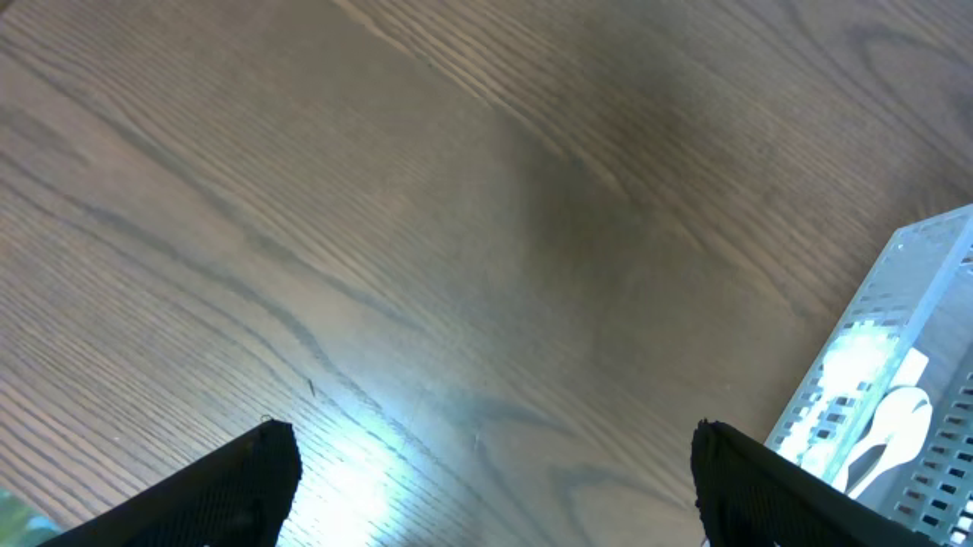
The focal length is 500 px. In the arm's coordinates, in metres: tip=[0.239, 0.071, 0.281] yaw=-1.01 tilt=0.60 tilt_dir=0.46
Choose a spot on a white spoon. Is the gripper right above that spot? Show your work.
White spoon: pixel (906, 441)
Where the gripper would land: (462, 369)
Offset right in the image ~ 0.343 m
Offset up in the image ~ -0.052 m
Image right, in the arm's axes = (cos(yaw), sin(yaw)) = (cos(-1.01), sin(-1.01)) = (0.532, -0.847)
Image up, in the arm's axes = (-sin(yaw), cos(yaw)) = (0.847, 0.532)
Move = offset right * image right + offset up * image up = 0.343 * (0.532, -0.847) + (-0.052) * (0.847, 0.532) = (0.138, -0.318) m
Target = tip + move = (0.239, 0.071) + (0.138, -0.318) = (0.377, -0.247) m
Length of the move = sqrt(0.138**2 + (-0.318)**2) = 0.347 m
Lined up (within 0.02 m)? 0.347 >= 0.02, so no
